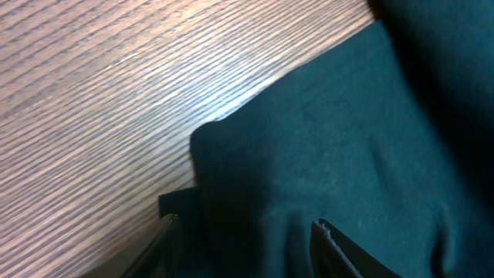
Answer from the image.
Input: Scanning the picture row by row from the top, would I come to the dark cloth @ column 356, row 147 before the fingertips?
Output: yes
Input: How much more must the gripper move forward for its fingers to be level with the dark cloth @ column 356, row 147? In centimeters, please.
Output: 5.7 centimeters
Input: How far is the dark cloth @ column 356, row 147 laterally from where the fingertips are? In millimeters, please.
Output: 63 millimeters to the right
